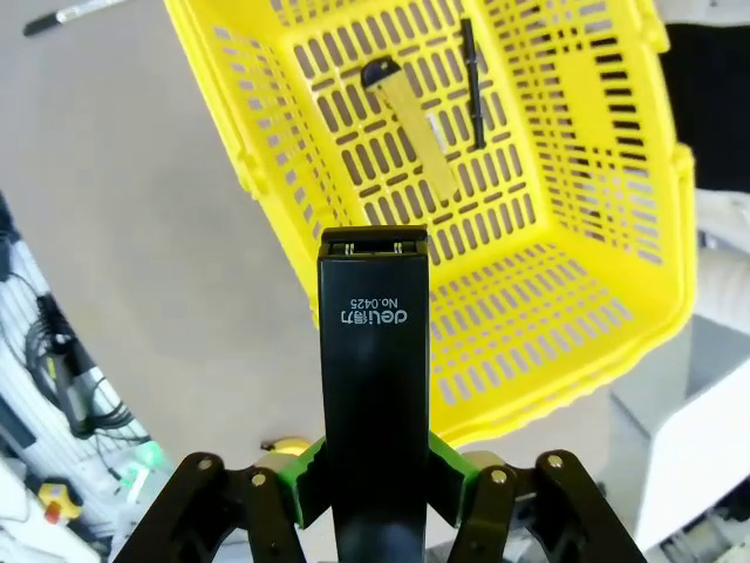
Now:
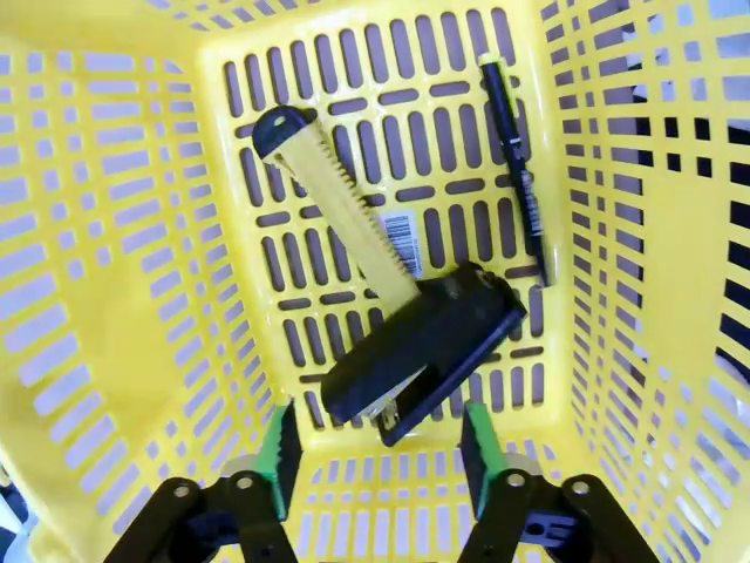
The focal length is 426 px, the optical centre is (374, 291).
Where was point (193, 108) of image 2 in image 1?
[285, 75]
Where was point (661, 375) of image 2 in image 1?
[594, 152]
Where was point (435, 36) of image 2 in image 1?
[421, 13]
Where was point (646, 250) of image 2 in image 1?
[565, 95]
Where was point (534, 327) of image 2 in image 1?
[517, 170]
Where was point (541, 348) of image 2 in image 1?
[525, 183]
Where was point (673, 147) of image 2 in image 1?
[563, 43]
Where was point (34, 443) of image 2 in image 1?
[311, 235]
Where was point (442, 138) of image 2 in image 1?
[439, 69]
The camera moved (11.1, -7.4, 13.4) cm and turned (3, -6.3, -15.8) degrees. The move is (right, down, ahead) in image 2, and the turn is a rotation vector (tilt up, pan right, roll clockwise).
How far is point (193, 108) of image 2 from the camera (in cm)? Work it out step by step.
In image 1: (285, 75)
Lens distortion: too large to triangulate
Estimated depth ≈ 20.9 cm
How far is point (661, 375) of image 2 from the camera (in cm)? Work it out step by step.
In image 1: (594, 152)
Lens distortion: too large to triangulate
Estimated depth ≈ 14.3 cm
